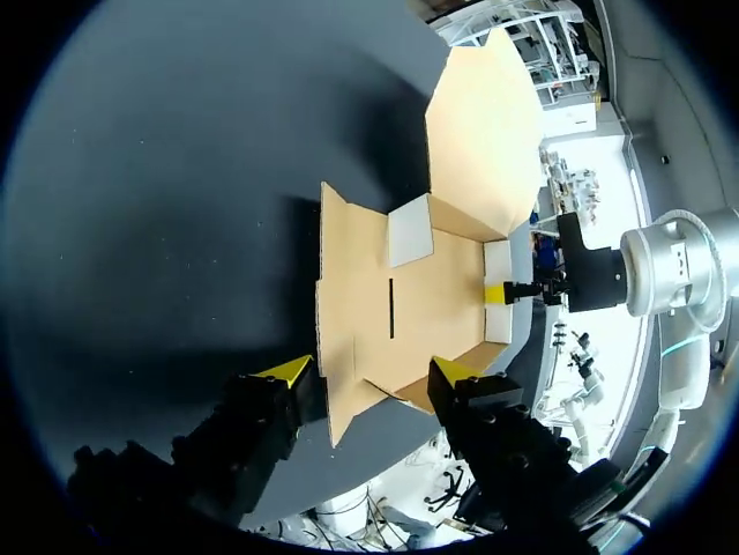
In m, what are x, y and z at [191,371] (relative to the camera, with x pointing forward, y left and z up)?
(0.084, 0.084, -0.047)

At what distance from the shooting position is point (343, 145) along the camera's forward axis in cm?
15.0

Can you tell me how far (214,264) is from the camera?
96 millimetres

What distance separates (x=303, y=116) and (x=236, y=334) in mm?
133

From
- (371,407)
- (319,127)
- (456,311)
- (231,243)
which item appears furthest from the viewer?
(456,311)

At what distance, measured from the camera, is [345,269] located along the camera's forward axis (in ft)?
0.460

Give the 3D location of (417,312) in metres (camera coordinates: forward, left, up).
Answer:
(0.193, -0.037, -0.034)

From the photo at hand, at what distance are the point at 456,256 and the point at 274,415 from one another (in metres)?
0.224

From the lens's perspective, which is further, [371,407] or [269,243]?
[371,407]

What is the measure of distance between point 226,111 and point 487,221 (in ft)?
0.776

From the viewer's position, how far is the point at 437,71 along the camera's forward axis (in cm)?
26.8

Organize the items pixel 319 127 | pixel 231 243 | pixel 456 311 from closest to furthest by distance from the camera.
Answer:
pixel 231 243
pixel 319 127
pixel 456 311

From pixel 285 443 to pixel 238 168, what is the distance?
0.127 metres

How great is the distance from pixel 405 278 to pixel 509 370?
117.0 centimetres

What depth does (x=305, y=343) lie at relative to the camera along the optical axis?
0.128 m

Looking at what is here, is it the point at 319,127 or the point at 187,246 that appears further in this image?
the point at 319,127

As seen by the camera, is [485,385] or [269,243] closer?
[485,385]

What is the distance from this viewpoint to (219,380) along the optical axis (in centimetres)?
9.3

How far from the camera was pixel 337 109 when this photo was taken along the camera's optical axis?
0.481ft

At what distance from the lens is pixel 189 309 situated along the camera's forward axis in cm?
8.7

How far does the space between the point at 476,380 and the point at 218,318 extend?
4.52 inches

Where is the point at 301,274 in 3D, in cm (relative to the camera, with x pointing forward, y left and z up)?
(12.9, 3.8, -0.2)

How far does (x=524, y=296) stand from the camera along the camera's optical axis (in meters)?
0.250
